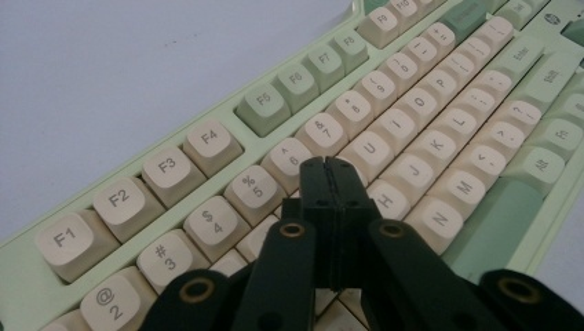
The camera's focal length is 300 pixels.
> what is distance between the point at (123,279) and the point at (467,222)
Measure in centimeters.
12.6 cm
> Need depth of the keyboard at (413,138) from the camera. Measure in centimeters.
13.8 cm
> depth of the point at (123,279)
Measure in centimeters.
9.3 cm
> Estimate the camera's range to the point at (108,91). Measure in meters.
0.177 m
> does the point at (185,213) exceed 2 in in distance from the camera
Yes
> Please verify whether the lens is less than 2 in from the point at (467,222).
No
